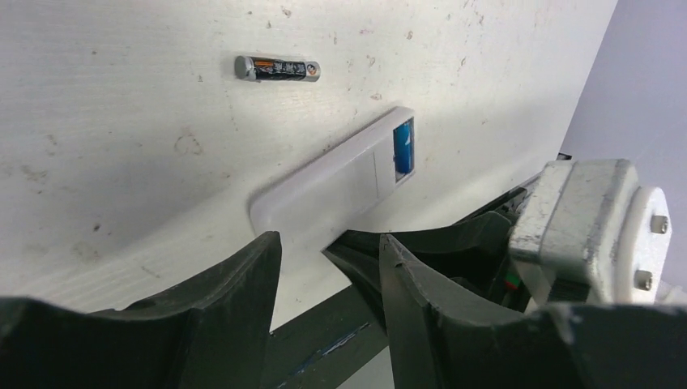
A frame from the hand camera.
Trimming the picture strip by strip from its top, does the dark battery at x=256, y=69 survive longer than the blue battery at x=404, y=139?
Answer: no
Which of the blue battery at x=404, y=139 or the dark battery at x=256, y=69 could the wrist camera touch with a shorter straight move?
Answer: the dark battery
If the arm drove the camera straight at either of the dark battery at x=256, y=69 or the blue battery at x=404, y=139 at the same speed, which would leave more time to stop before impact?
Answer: the blue battery
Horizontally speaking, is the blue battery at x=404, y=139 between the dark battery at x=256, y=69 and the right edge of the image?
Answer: yes
